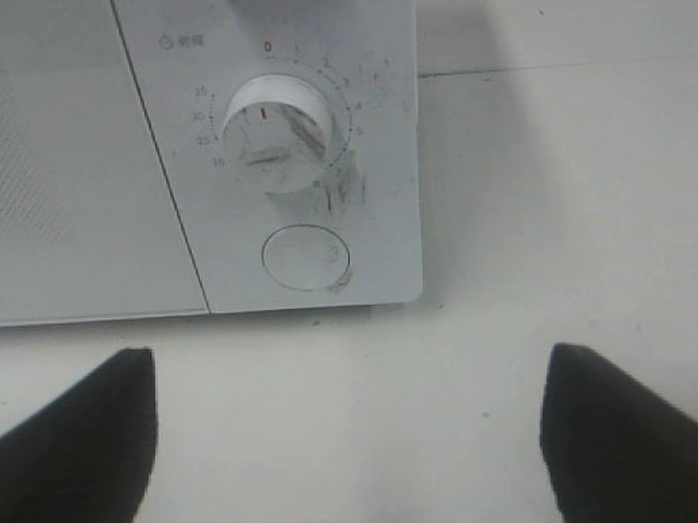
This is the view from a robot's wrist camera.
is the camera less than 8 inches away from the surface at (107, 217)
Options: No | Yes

No

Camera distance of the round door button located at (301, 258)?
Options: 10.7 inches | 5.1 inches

10.7 inches

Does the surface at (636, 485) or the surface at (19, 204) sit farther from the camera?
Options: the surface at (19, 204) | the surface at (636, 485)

the surface at (19, 204)

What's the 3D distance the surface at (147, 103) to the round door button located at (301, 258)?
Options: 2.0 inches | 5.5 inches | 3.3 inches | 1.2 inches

3.3 inches

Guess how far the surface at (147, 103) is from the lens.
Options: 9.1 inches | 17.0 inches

9.1 inches

